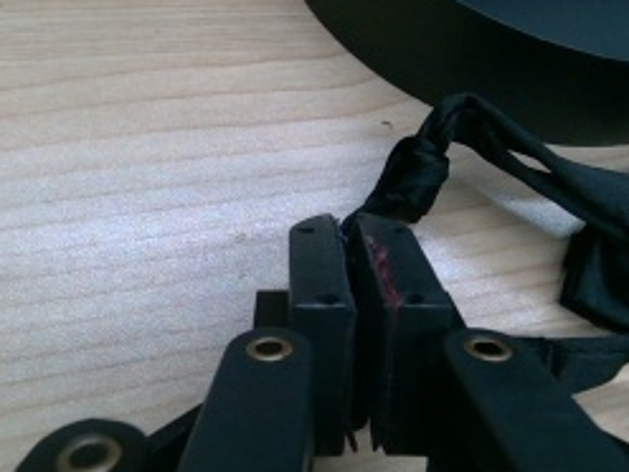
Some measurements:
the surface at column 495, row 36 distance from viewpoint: 11.3 centimetres
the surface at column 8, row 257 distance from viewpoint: 10.7 centimetres
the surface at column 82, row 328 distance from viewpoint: 10.4 centimetres
